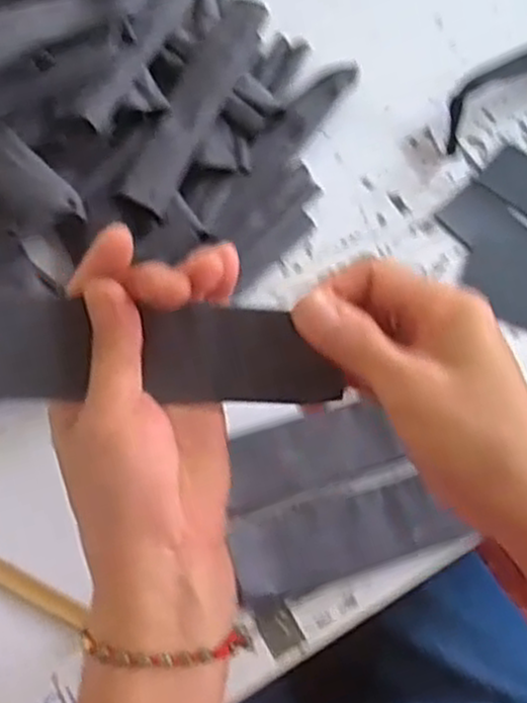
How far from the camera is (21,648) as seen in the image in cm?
47.5

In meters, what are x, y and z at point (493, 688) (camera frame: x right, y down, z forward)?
(0.146, 0.213, 0.520)

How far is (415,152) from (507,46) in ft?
0.40

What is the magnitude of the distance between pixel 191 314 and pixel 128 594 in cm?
11.5

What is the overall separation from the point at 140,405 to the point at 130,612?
0.08m

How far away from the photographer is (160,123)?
21.26 inches

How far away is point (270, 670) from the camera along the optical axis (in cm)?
47.6

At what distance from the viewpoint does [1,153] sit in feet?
1.62

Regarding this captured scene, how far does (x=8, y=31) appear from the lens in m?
0.48

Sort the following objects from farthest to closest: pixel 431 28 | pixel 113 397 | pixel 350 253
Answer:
1. pixel 431 28
2. pixel 350 253
3. pixel 113 397

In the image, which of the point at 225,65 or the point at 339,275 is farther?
the point at 225,65

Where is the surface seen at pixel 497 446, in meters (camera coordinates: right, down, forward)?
(0.090, 0.036, 0.308)

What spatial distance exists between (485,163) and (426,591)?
1.032 ft

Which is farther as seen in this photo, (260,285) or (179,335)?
(260,285)

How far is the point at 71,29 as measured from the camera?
49.7 cm

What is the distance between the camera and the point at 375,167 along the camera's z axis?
59.0cm

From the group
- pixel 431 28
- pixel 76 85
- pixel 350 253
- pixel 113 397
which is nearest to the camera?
pixel 113 397

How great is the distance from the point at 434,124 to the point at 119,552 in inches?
16.79

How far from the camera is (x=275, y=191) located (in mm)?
546

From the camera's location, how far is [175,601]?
32.0 centimetres

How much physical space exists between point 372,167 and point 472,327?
0.30 metres

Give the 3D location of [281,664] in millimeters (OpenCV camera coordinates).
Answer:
(10, 183, 477)
